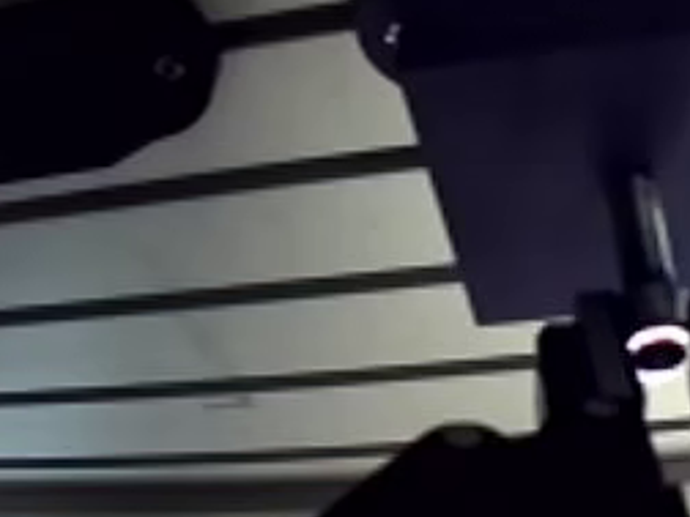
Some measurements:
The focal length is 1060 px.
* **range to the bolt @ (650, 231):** 18.0 cm
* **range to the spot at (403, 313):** 34.3 cm
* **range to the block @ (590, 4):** 17.5 cm
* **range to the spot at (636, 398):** 13.8 cm
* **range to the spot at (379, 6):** 24.2 cm
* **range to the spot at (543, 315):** 22.4 cm
